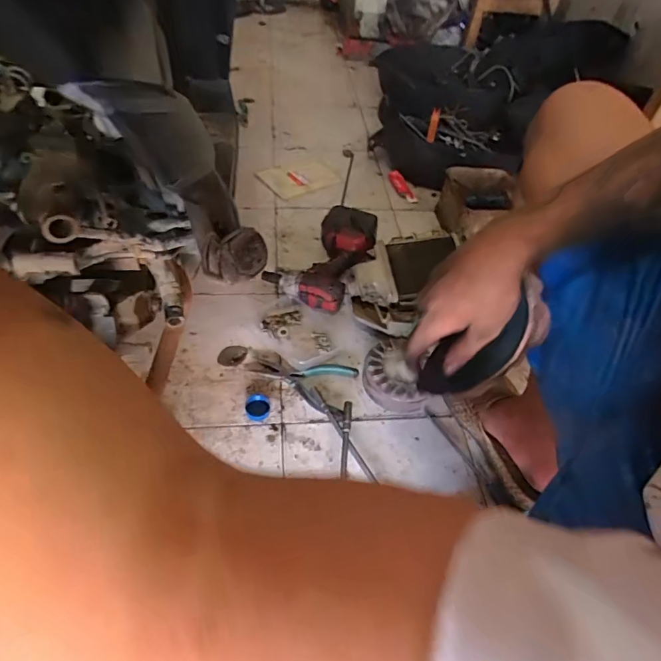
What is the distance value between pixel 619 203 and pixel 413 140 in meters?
1.023

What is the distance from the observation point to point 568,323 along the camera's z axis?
1.574ft

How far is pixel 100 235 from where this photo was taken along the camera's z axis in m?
0.422

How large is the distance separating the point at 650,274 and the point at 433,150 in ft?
3.156

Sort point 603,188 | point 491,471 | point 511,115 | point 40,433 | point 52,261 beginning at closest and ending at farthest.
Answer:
point 40,433 → point 52,261 → point 603,188 → point 491,471 → point 511,115

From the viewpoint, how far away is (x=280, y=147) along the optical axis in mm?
1381

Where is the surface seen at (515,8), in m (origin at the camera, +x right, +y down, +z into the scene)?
(0.867, -1.508, 2.096)

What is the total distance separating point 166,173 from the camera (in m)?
0.279

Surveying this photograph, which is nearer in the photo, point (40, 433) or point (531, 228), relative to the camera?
point (40, 433)

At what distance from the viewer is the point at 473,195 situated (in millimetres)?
1137

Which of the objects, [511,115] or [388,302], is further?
[511,115]

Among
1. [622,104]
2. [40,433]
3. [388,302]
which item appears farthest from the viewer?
[388,302]

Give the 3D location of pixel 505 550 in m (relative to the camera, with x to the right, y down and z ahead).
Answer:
(0.030, 0.037, 0.076)

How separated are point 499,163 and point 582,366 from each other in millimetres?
899

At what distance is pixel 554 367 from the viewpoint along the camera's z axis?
0.493 metres

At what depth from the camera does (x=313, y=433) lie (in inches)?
28.23

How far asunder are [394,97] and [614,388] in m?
1.178

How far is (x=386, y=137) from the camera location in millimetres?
1293

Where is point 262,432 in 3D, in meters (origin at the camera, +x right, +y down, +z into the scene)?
(-0.108, 0.162, 0.710)

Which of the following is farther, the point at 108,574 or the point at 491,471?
the point at 491,471

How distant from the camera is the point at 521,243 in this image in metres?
0.373

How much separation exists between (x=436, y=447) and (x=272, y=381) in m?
0.293
